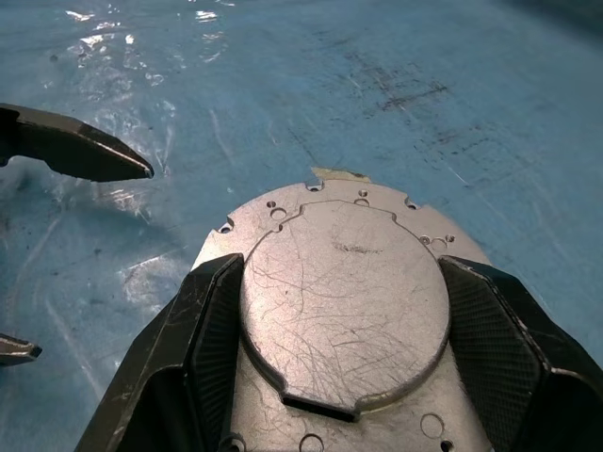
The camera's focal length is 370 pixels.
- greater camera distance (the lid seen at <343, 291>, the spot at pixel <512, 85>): the spot at pixel <512, 85>
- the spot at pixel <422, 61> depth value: 11.3 inches
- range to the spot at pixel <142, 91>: 9.6 inches
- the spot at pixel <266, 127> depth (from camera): 8.7 inches
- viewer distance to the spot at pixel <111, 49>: 11.0 inches
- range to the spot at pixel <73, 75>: 10.0 inches
